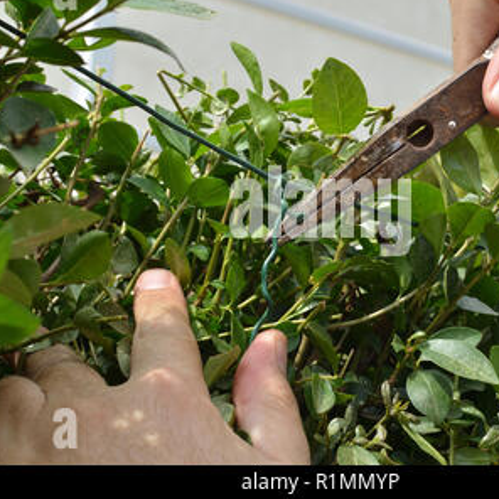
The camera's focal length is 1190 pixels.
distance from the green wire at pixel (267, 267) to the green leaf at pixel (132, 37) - 3.7 in.
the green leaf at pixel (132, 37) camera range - 14.7 in.
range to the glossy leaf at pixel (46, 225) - 13.3 in.
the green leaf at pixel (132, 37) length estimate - 1.4 in.
